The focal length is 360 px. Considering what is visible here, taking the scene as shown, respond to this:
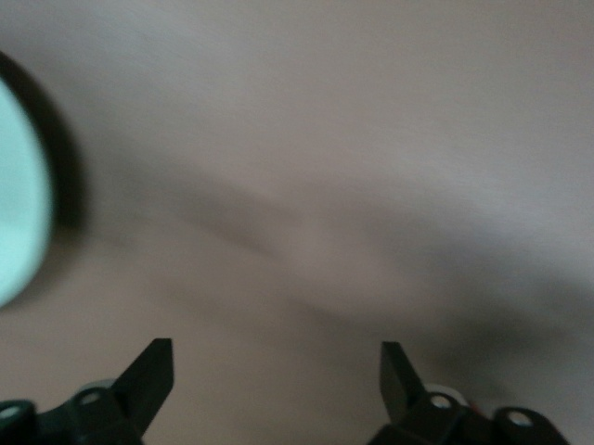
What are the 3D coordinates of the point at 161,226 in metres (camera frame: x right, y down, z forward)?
(-0.097, 0.000, 0.251)

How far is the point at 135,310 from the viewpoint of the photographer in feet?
0.88

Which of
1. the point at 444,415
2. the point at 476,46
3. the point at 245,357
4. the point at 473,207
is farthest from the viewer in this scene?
the point at 245,357

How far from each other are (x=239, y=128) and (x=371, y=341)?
18.2cm

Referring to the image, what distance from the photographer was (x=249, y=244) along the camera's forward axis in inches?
9.98

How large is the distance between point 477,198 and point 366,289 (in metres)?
0.10

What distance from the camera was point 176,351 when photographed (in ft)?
0.91

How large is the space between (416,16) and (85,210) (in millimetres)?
250

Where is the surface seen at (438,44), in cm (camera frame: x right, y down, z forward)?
(8.6, -11.2, 22.1)

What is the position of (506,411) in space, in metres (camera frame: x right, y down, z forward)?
(0.058, 0.052, 0.100)

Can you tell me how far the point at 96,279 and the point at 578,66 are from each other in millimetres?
353

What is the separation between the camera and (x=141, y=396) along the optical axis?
121 mm

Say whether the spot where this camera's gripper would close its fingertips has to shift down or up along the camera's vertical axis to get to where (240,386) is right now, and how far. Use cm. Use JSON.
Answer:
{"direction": "down", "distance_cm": 6.4}

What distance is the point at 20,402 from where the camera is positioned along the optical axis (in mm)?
103

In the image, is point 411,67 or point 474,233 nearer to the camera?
point 411,67

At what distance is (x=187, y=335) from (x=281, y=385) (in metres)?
0.08

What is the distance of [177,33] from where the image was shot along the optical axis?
0.722ft

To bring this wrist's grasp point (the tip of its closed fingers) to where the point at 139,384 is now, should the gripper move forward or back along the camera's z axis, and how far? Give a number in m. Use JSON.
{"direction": "back", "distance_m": 0.044}

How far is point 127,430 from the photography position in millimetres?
84

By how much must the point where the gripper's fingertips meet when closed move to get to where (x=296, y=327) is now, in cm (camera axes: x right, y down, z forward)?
(0.8, 1.4, 10.6)

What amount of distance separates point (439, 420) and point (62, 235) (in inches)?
10.28

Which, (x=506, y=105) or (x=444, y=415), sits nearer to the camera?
(x=444, y=415)

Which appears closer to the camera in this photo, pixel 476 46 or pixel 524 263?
pixel 476 46

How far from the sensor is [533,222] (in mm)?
248

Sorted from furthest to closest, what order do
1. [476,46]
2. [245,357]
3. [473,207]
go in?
[245,357] > [473,207] > [476,46]

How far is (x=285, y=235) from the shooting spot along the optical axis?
25.2cm

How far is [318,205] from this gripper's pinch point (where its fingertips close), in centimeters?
11.5
